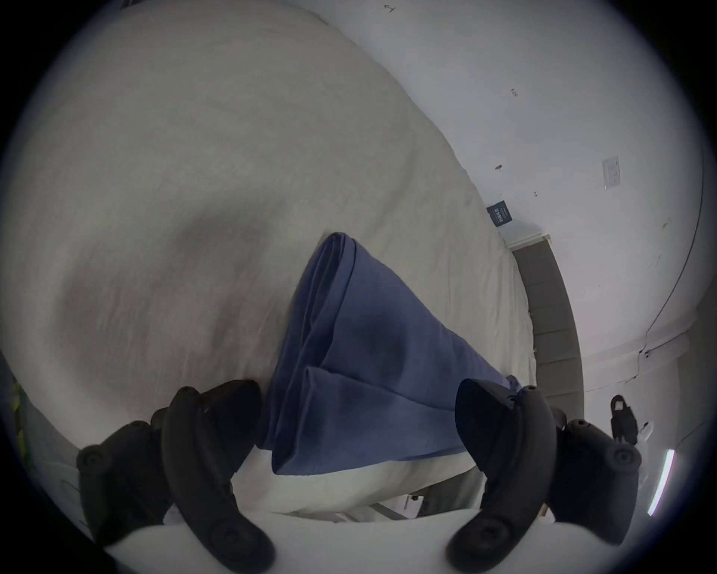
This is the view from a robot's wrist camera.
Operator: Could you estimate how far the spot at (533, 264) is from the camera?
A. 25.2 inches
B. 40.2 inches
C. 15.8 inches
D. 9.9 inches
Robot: B
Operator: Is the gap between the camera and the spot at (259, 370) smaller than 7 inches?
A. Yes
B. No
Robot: A
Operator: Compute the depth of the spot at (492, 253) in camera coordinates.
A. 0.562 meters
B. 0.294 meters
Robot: A
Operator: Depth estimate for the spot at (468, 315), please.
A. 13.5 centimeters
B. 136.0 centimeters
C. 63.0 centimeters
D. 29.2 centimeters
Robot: D
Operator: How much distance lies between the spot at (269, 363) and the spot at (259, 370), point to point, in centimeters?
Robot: 0.6 centimeters
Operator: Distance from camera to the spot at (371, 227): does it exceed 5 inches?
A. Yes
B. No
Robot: A
